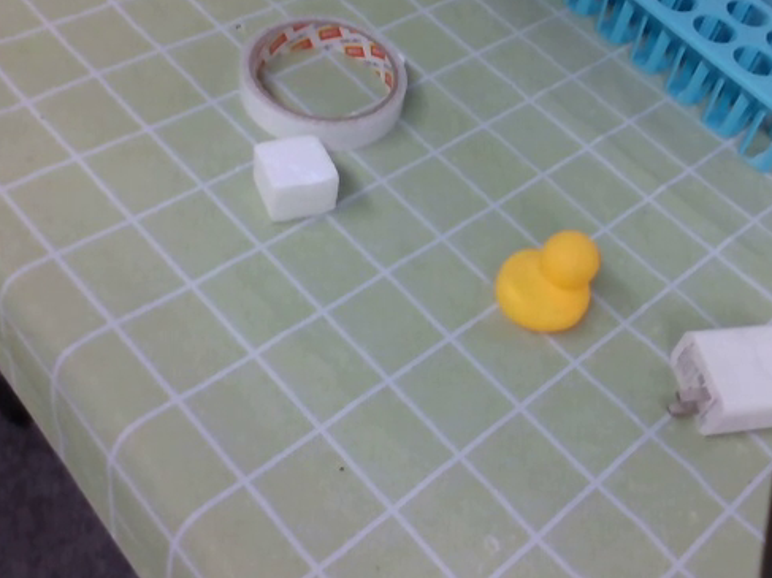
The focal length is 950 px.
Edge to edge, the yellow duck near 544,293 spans 4.5 cm.
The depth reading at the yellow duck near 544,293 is 46.0 cm.
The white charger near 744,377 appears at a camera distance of 44.7 cm.
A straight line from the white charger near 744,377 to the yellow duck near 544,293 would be 10.0 cm long.
